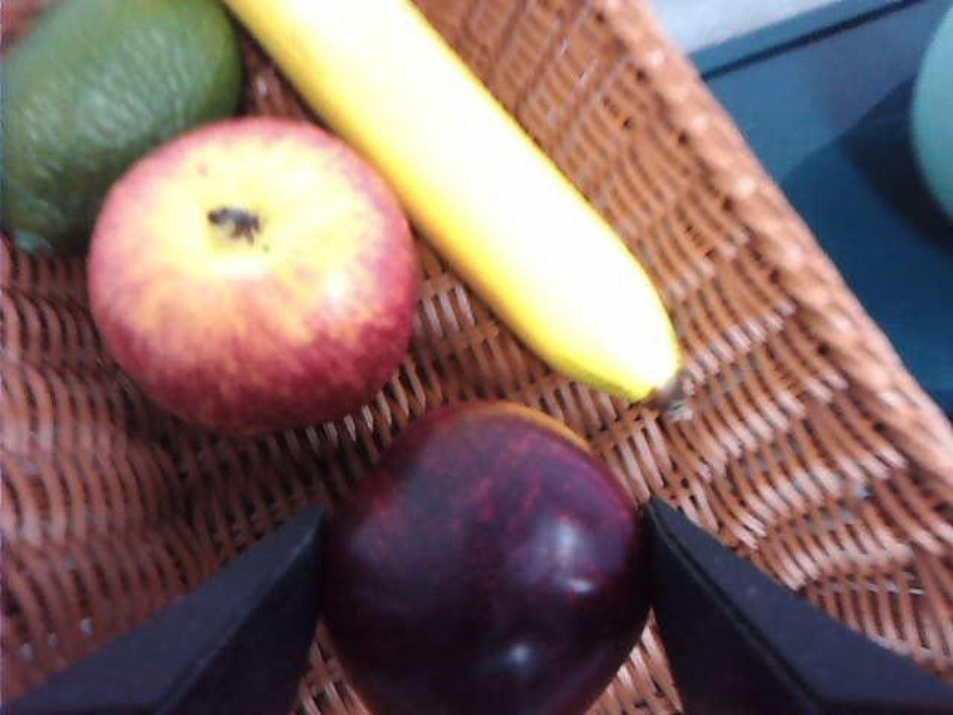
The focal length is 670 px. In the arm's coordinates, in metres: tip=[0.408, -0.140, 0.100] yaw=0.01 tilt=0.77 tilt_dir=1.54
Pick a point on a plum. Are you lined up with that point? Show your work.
Plum: pixel (484, 560)
Where the gripper would land if lowered vertically: (493, 521)
Gap right in the image ~ -0.002 m
Gap up in the image ~ -0.009 m
Image right, in the arm's axes = (cos(yaw), sin(yaw)) = (cos(0.01), sin(0.01)) = (1.000, 0.010)
Image up, in the arm's axes = (-sin(yaw), cos(yaw)) = (-0.010, 1.000)
Move = gap right * image right + gap up * image up = -0.002 * (1.000, 0.010) + (-0.009) * (-0.010, 1.000) = (-0.002, -0.009) m
Goal = tip + move = (0.408, -0.140) + (-0.002, -0.009) = (0.406, -0.149) m
Length of the move = sqrt((-0.002)**2 + (-0.009)**2) = 0.009 m
Lined up (within 0.02 m)? 0.009 < 0.02, so yes
